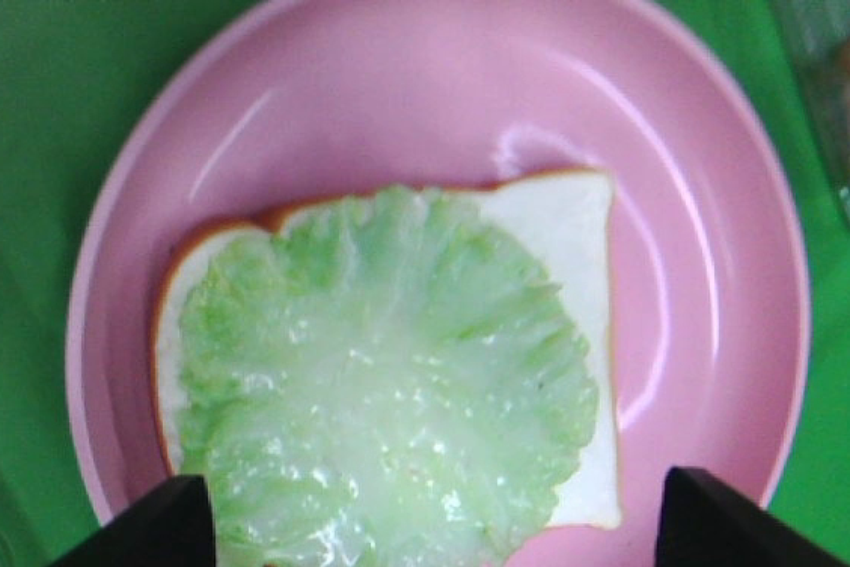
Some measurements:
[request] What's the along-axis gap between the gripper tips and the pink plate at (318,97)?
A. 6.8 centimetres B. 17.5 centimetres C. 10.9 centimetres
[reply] C
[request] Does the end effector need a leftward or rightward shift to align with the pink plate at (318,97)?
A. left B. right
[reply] A
